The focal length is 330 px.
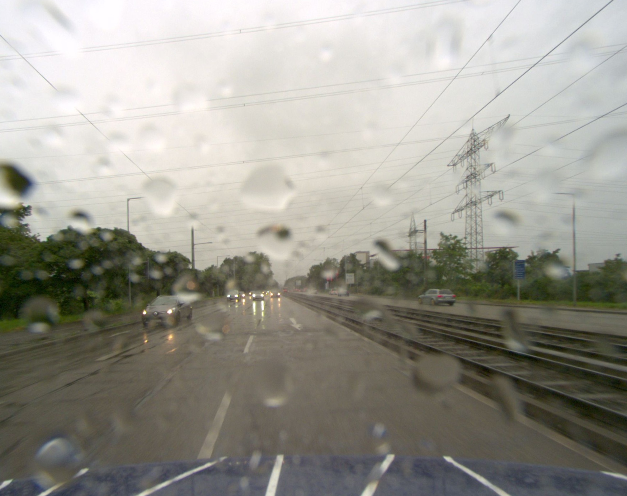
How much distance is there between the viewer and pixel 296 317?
18.6 m

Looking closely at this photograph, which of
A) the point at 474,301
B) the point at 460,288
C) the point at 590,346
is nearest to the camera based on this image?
the point at 590,346

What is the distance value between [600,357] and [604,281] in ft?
78.5

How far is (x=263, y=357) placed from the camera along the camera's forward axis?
299 inches

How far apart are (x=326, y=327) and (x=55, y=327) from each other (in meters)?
12.8

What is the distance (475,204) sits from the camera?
71.5m

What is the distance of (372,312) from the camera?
885 inches

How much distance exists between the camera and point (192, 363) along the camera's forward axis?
715 cm

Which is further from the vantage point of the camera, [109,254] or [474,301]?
[474,301]

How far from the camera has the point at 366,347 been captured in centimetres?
906

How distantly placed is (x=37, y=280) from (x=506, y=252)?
136 feet

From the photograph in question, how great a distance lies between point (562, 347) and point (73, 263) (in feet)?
71.5

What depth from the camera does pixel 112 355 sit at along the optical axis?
26.8 feet

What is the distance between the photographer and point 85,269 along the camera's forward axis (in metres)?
18.0

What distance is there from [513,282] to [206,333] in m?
33.7

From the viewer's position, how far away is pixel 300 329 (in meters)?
13.2

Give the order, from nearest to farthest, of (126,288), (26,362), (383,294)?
1. (26,362)
2. (126,288)
3. (383,294)

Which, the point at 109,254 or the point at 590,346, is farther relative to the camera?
the point at 109,254

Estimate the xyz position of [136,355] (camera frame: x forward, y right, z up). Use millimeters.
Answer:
(8158, -4853, -2918)

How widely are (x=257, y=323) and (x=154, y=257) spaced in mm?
17303

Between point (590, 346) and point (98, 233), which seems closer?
point (590, 346)

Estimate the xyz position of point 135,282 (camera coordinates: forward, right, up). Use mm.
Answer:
(26426, -15358, -2989)

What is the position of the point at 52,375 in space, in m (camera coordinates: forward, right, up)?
(6.19, -5.64, -2.72)
